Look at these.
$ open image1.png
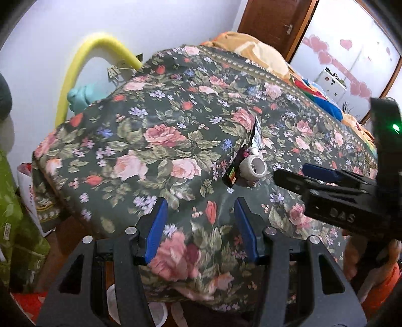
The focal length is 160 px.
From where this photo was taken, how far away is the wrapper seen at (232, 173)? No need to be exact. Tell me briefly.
Approximately 22 cm.
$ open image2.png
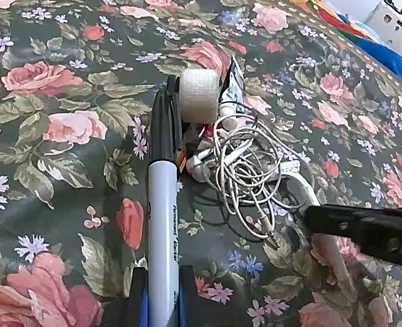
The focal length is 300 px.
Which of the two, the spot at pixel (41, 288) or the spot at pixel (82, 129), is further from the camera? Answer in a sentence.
The spot at pixel (82, 129) is the farther one.
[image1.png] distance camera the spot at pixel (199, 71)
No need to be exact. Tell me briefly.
Looks like 36 cm.
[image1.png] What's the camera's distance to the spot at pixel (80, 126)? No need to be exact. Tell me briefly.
Estimated at 19 cm.
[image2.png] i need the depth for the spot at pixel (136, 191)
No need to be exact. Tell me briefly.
18 cm.
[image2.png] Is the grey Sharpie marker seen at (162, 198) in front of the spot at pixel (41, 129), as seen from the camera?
yes
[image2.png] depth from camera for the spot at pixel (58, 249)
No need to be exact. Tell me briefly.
Roughly 12 cm.
